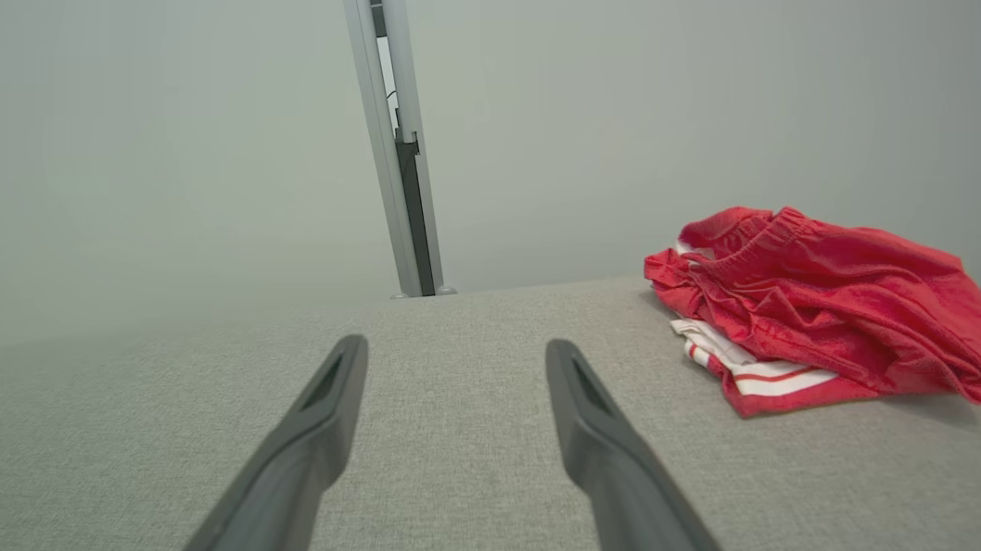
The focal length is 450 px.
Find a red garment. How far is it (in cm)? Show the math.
Position in the image: (840, 299)
Edges: (822, 222), (832, 401)
Size in pixels = √((832 - 822)² + (401 - 222)²) = 179 px
Physical size ≈ 10.5 cm
Distance = focal length × physical size / size in pixels = 450 × 10.5 / 179 = 26.4 cm
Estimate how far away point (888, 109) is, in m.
0.640
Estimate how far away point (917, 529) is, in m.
0.189
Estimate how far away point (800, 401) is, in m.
0.257
